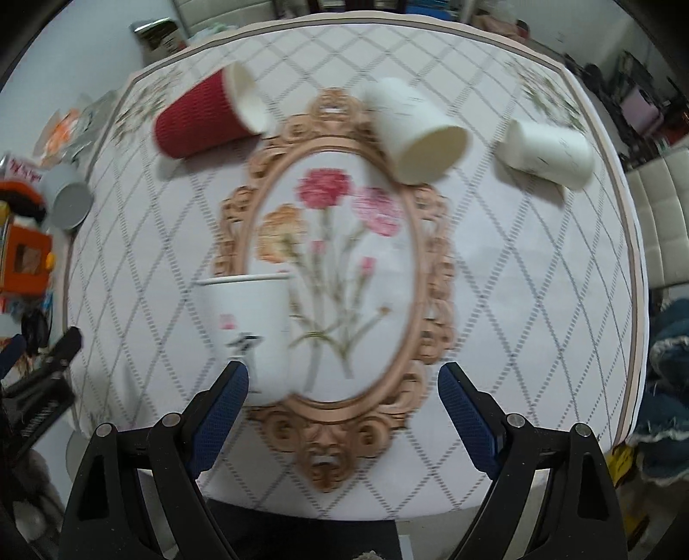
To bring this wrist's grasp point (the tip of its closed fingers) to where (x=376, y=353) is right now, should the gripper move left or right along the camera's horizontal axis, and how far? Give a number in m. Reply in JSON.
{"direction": "right", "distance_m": 0.026}

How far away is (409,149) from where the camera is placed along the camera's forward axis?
0.539 ft

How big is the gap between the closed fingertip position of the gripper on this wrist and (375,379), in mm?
86

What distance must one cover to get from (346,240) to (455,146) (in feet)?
0.39

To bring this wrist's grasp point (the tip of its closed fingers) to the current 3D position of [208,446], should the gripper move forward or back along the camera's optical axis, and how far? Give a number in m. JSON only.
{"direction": "back", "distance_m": 0.061}

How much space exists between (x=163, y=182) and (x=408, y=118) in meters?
0.26

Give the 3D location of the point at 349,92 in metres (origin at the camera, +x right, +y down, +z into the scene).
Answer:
(0.007, -0.217, 0.230)

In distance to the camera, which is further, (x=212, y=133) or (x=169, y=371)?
(x=169, y=371)

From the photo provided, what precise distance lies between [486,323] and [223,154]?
303 mm

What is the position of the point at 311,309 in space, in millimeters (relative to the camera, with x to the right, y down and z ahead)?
(-25, 14, 212)

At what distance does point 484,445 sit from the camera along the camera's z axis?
0.07 meters

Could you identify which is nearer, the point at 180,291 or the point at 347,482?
the point at 347,482

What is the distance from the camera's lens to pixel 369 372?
20.5cm

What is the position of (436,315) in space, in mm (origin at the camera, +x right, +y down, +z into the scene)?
(76, 18, 206)

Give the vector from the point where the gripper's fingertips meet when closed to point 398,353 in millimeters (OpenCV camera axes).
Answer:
(44, 12, 76)

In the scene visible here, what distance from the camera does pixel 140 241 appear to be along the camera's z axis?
23.0 cm

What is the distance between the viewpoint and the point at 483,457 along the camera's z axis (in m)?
0.06

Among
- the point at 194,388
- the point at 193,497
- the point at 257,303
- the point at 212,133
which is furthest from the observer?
the point at 194,388

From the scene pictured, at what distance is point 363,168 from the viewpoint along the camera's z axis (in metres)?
0.22

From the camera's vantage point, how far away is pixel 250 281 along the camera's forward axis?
0.15 meters

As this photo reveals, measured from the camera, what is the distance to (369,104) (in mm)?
185

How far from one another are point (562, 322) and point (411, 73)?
1.065 feet

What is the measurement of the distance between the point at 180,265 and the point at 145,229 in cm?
7.6

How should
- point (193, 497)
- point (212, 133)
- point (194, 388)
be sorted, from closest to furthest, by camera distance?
1. point (193, 497)
2. point (212, 133)
3. point (194, 388)

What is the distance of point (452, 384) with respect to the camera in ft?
0.32

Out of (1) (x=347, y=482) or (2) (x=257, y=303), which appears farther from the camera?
(1) (x=347, y=482)

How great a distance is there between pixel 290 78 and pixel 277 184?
15.8cm
